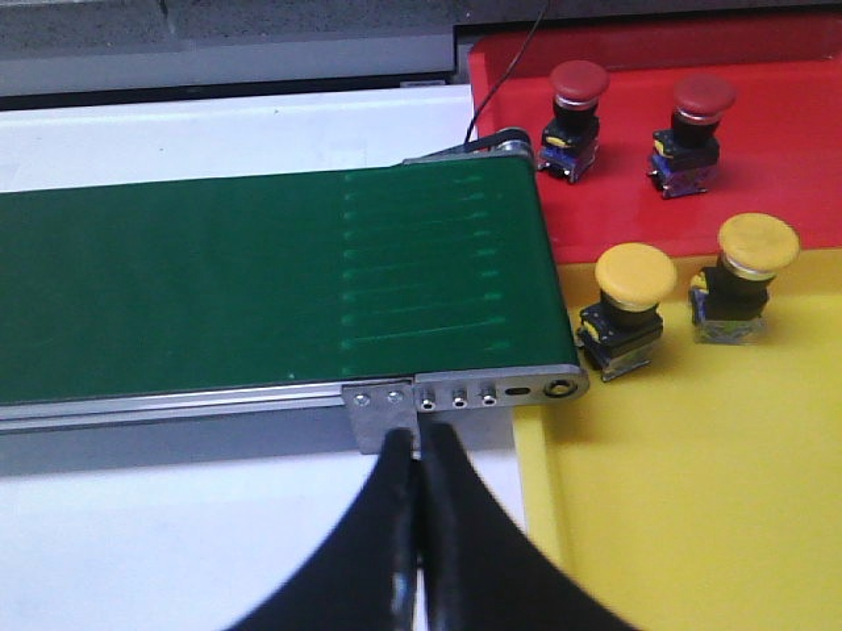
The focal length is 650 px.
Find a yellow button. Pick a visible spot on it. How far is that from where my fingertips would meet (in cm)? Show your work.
Where the fingertips would meet: pixel (433, 477), depth ≈ 11.7 cm
Yellow button: pixel (636, 272), depth ≈ 31.5 cm
Ahead = object depth - fingertip depth = 31.5 - 11.7 = 19.8 cm
Right of the fingertips ≈ 10.3 cm
Down from the fingertips ≈ -4.5 cm
Total distance = √(ahead² + right² + down²) = √(19.8² + 10.3² + (-4.5)²) = 22.8 cm
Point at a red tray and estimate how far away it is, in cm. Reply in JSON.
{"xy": [779, 137], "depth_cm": 48.4}
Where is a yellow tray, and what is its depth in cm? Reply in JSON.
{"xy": [682, 487], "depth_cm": 32.6}
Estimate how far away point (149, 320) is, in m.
0.325
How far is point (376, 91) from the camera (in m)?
0.560
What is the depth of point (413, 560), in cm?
8.0
